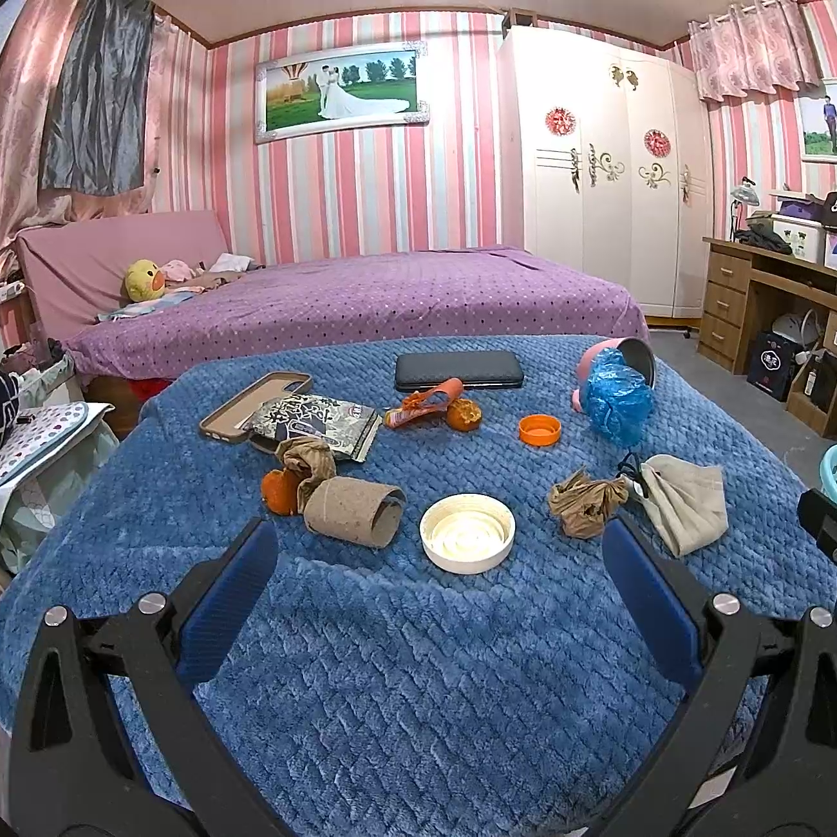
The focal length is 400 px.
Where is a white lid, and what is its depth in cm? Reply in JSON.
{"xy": [467, 533], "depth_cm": 25.7}
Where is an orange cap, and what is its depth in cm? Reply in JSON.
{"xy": [539, 430], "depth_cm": 37.9}
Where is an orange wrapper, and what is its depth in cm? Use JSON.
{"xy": [429, 403], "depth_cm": 37.3}
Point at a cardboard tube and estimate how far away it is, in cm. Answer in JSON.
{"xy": [353, 512], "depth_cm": 24.0}
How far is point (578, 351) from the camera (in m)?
0.540
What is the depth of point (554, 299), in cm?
110.0
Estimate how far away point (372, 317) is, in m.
1.078
